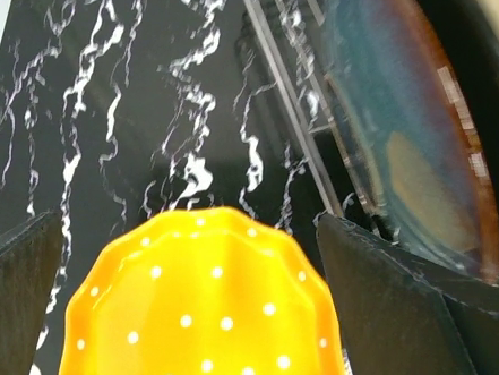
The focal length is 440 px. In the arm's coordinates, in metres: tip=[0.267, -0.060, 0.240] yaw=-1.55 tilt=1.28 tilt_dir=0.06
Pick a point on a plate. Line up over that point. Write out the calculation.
Plate: at (392, 69)
Spot straight below the gripper: (231, 299)
Error right in the picture ≈ 0.086 m
Error up in the picture ≈ 0.080 m
Picture right, in the arm's axes = (cos(yaw), sin(yaw)) = (cos(-1.55), sin(-1.55)) = (0.021, -1.000)
Picture up, in the arm's axes = (-sin(yaw), cos(yaw)) = (1.000, 0.021)
Move = error right × picture right + error up × picture up = 0.086 × (0.021, -1.000) + 0.080 × (1.000, 0.021) = (0.082, -0.084) m
Goal = tip + move = (0.267, -0.060) + (0.082, -0.084) = (0.349, -0.144) m
Distance to move = √(0.082² + (-0.084)²) = 0.117 m
Already lined up (within 0.02 m)? 0.117 ≥ 0.02, so no
